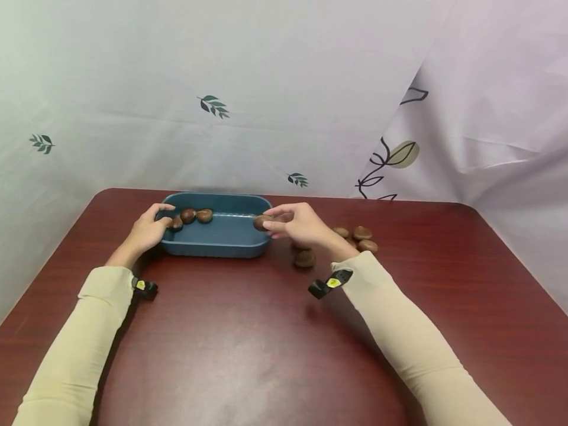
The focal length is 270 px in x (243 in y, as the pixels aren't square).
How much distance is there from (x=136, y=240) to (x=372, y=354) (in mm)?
451

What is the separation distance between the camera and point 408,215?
2.405ft

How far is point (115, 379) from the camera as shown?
37.4 cm

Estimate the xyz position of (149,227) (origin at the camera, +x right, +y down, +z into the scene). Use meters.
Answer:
(-0.248, 0.031, 0.481)

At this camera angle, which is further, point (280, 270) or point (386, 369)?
point (280, 270)

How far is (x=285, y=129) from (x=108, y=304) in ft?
1.566

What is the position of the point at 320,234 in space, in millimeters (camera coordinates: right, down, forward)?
(57, 37, 438)

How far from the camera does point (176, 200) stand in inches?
23.03

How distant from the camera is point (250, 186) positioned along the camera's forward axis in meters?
0.700

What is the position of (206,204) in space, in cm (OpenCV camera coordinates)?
(-17.9, -2.3, 61.8)

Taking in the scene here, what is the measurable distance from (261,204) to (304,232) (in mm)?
201

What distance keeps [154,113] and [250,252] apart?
366mm

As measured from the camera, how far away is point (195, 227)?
24.01 inches

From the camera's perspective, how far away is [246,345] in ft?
1.431

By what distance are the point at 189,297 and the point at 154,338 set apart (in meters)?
0.091

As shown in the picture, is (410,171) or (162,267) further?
(410,171)

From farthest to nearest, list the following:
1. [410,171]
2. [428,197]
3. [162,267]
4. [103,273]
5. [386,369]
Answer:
[428,197] > [410,171] > [162,267] > [386,369] > [103,273]

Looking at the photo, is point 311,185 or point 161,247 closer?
point 161,247

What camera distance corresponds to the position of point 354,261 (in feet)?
1.376

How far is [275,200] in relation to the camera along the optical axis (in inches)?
28.47

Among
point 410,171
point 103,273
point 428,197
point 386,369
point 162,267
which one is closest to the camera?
point 103,273

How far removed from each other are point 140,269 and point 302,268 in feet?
1.082

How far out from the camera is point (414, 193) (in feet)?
2.476
